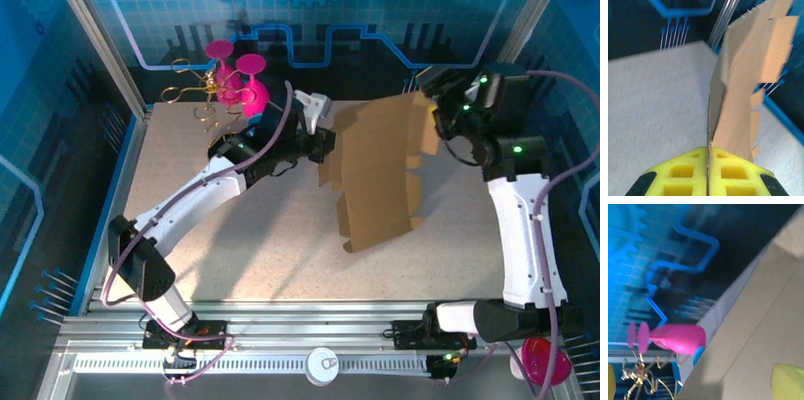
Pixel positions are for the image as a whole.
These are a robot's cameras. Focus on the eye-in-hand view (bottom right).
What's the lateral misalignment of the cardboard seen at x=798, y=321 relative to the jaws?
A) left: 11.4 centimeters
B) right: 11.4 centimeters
B)
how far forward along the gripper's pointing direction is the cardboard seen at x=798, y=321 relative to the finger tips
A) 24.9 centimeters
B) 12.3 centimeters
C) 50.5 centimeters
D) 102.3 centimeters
B)
